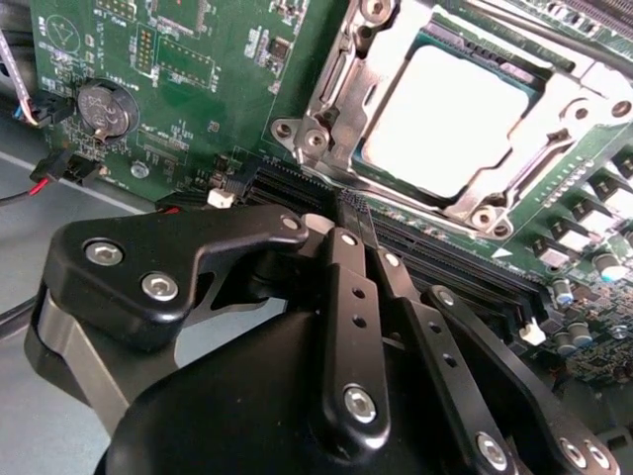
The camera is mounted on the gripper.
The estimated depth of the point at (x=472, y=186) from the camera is 13.8 cm.
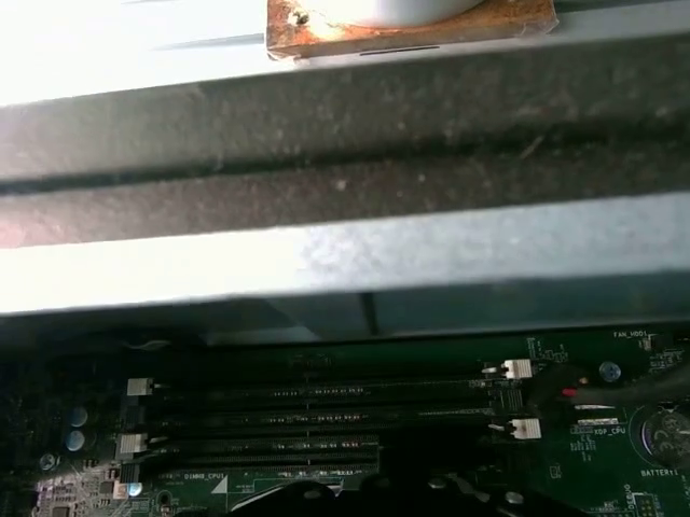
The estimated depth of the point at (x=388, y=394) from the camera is 16.9 cm.
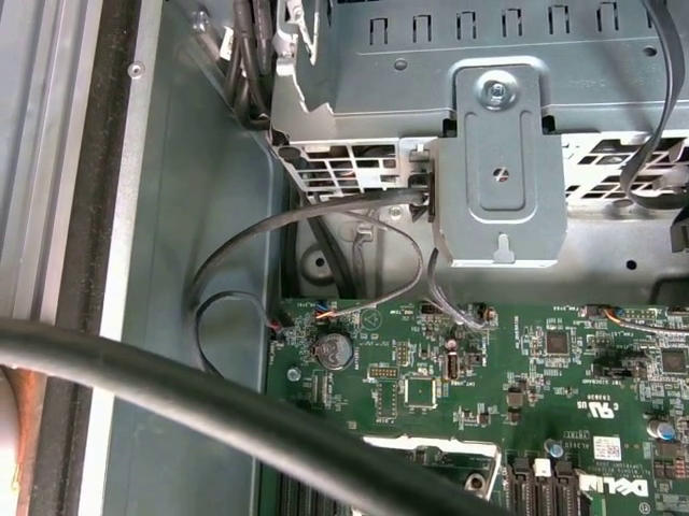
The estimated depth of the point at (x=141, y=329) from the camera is 12.8 cm.
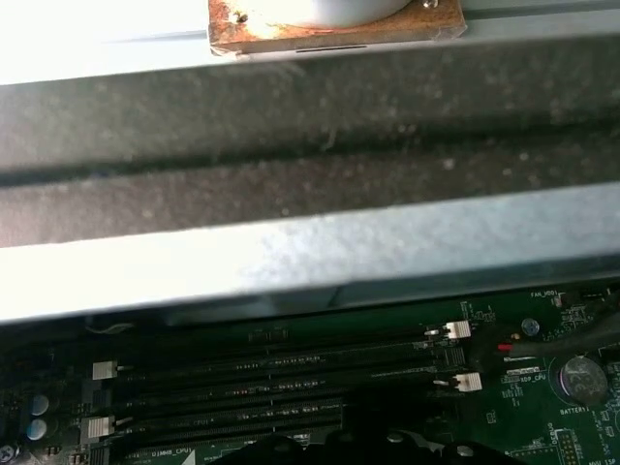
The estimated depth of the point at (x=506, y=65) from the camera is 3.0 cm.
